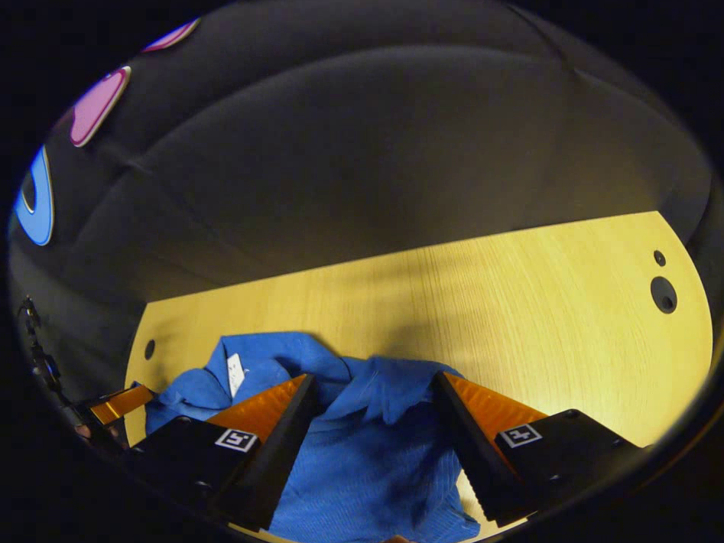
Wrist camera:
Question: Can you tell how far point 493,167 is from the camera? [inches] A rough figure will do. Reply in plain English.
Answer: In this image, the depth of point 493,167 is roughly 6 in.

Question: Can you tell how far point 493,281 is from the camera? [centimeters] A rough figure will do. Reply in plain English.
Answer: Point 493,281 lies at roughly 23 cm from the camera.

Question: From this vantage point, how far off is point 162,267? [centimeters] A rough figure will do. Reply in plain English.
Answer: Looking through the camera, point 162,267 is about 30 cm away.

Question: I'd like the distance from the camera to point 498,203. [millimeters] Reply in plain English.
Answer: The range from the camera to point 498,203 is 206 mm.

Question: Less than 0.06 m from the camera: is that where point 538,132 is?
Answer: no

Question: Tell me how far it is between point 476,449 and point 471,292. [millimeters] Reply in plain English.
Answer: As the crow flies, point 476,449 to point 471,292 is 189 mm.

